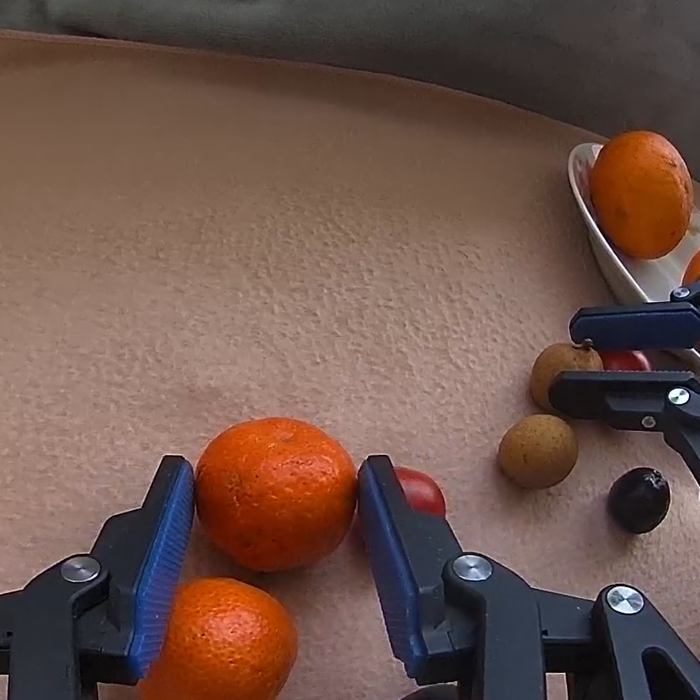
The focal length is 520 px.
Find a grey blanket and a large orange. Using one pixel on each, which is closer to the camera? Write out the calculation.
Grey blanket: at (600, 22), depth ≈ 22.0 cm
Large orange: at (275, 482), depth ≈ 11.2 cm
Depths: 11.2 < 22.0
Closer to the camera: large orange
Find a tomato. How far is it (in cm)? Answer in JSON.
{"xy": [614, 359], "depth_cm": 17.6}
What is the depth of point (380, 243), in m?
0.20
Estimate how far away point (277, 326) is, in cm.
17.0
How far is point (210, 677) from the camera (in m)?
0.08
